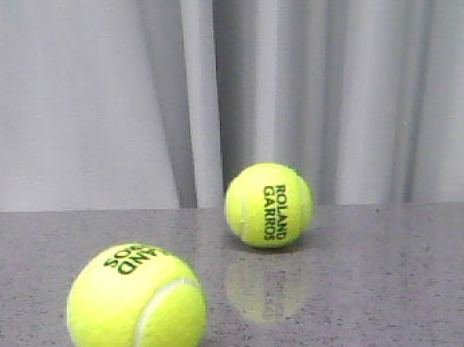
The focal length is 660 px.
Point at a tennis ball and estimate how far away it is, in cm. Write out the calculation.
Pixel: (136, 304)
Edge pixels: (74, 341), (198, 279)
Size in pixels = sqrt((198 - 74)**2 + (341 - 279)**2) = 139 px
Actual size ~ 6.7 cm
Distance from the camera = focal length * actual size / size in pixels = 660 * 6.7 / 139 = 31.8 cm
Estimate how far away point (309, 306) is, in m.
0.421
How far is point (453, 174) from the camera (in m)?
0.657
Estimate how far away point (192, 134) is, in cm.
63.8
